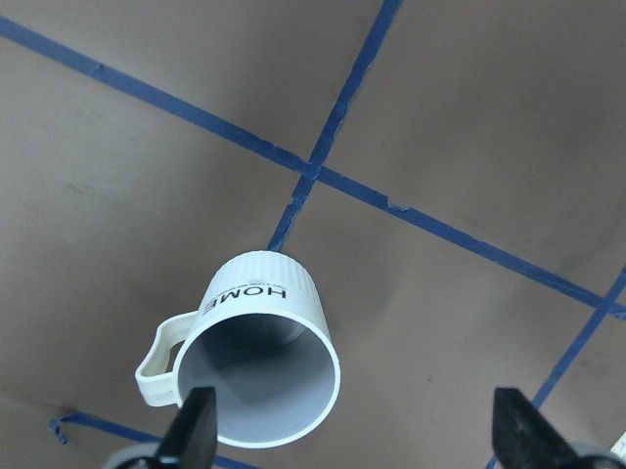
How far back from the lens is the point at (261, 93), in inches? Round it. 11 in.
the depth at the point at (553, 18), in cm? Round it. 28 cm.
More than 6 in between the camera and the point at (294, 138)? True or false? True.
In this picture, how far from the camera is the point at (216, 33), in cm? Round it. 27 cm.
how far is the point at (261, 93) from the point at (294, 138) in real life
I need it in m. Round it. 0.03 m.
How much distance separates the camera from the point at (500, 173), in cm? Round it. 30 cm.
